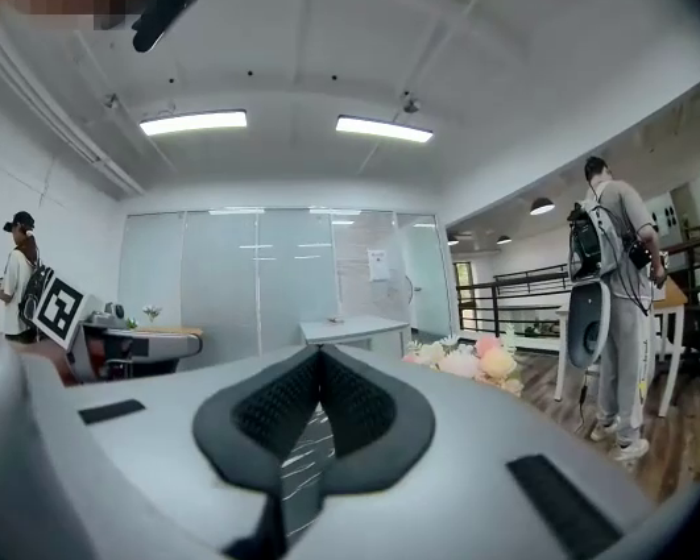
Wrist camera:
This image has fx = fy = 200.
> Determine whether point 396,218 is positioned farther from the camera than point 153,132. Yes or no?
Yes
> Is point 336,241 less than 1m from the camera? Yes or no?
No
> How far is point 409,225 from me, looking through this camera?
Roughly 3.35m.
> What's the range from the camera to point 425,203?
It's 3.48m away.
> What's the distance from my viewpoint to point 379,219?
Maybe 3.15m.
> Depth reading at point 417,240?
Somewhere near 3.38m.
